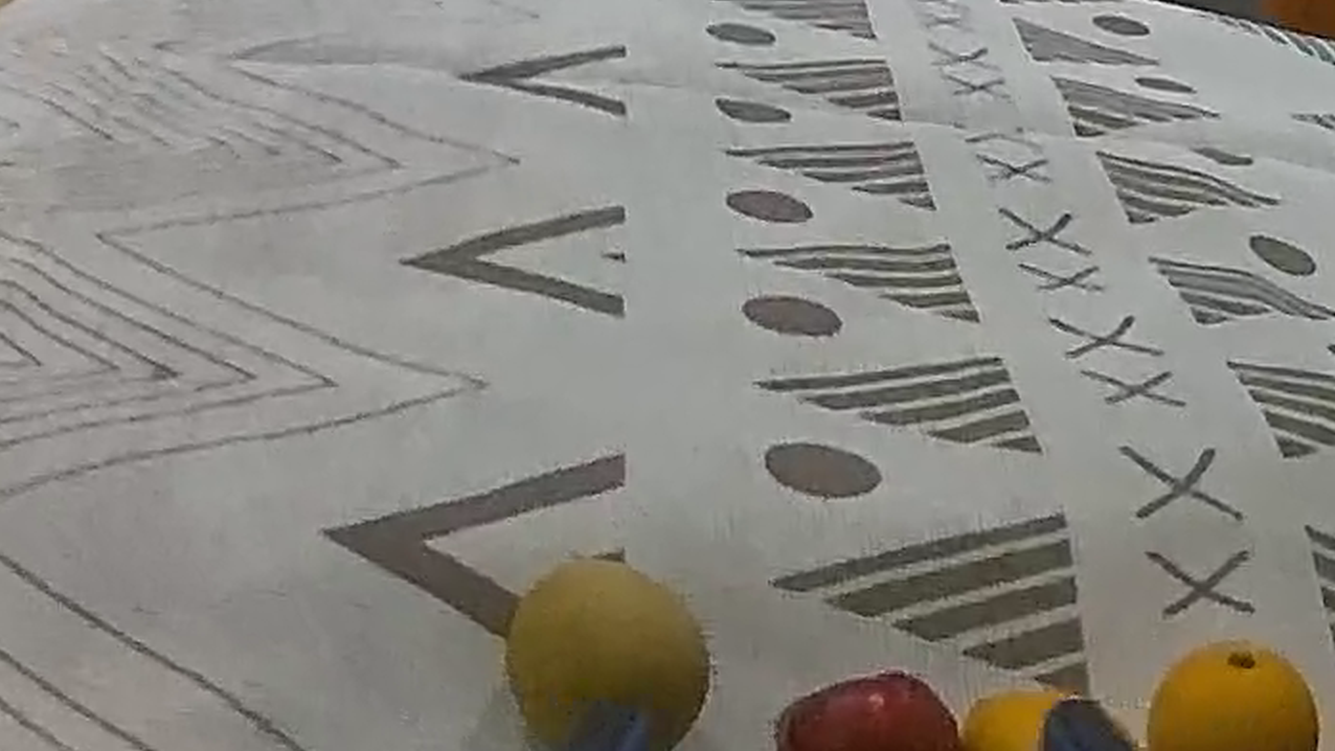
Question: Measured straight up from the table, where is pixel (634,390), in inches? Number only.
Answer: 0.0

